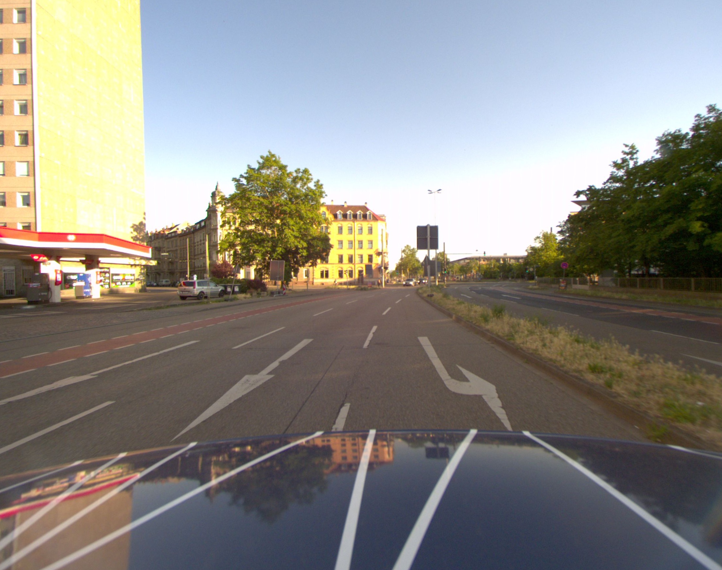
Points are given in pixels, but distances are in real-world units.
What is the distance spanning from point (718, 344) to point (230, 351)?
38.1 feet

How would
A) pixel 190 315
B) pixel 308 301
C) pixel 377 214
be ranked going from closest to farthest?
pixel 190 315 < pixel 308 301 < pixel 377 214

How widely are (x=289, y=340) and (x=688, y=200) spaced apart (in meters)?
25.3

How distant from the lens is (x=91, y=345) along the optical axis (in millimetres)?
9075

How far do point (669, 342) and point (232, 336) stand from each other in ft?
38.4

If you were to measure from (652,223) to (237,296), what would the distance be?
1137 inches

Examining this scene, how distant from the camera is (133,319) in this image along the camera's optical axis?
48.3 ft

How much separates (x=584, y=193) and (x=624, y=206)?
4.28 metres

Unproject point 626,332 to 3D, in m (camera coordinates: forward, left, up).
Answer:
(8.04, -7.41, -1.33)

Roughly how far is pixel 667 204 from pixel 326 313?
19.6m

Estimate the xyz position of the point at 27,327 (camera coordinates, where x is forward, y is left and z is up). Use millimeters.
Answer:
(12231, 12994, -1632)

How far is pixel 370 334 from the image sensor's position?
880 centimetres

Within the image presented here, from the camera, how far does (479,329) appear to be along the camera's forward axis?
808 cm

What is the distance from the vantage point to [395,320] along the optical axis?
1160cm

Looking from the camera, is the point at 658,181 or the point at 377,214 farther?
the point at 377,214

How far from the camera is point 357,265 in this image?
70944mm

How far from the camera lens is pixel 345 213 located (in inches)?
2839

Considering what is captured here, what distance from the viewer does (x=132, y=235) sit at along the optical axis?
38456 mm

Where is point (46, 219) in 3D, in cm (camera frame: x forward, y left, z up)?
(2856, 2883, 605)

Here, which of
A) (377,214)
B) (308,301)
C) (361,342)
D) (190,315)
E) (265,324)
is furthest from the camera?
(377,214)

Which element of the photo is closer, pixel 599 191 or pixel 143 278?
pixel 599 191

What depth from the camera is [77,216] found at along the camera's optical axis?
103 ft

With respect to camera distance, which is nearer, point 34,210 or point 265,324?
point 265,324
